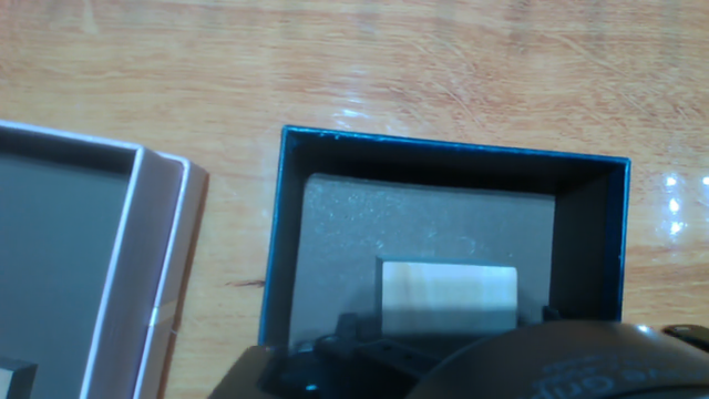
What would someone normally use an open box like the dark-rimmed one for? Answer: Holding or storing things.
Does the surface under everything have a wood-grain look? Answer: Yes, it does.
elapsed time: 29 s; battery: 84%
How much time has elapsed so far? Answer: 29 seconds have elapsed.
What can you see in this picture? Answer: Two open boxes, pale blocks inside them, a wood-grain tabletop and part of a dark gripper.
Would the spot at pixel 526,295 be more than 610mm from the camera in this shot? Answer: No.
